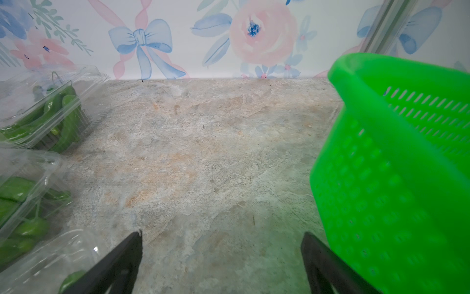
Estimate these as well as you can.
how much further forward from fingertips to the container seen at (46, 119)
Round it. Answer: ~5 in
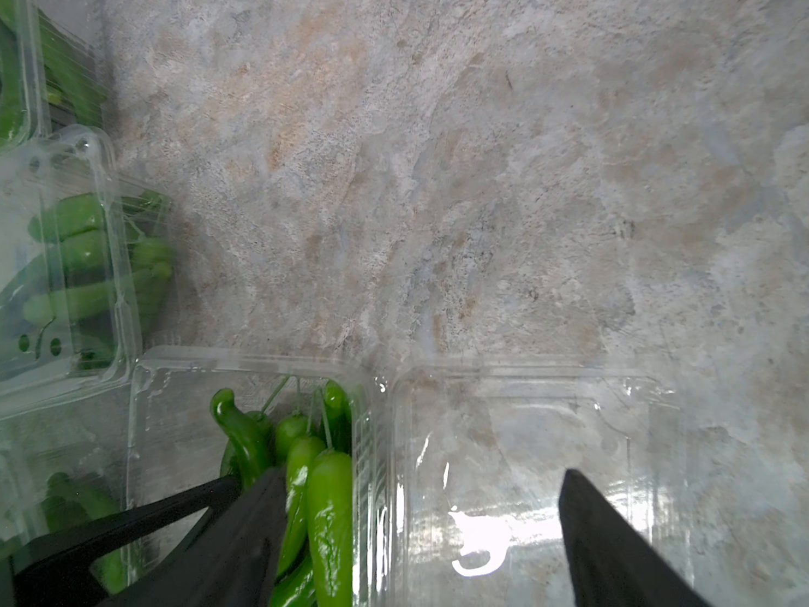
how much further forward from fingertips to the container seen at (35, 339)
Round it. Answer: ~3 in
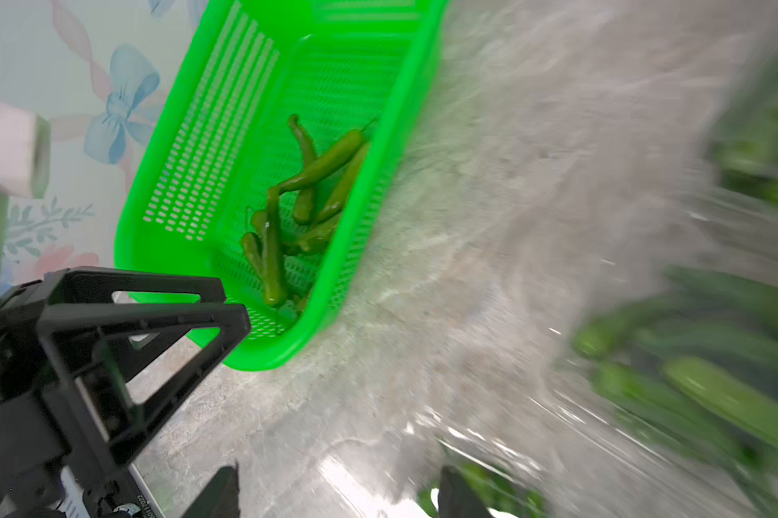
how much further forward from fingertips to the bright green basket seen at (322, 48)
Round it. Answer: ~17 in
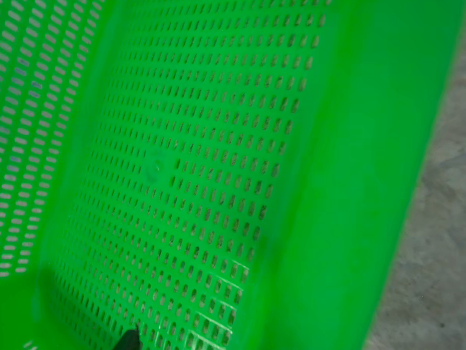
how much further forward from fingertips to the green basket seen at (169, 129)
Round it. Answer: ~5 in
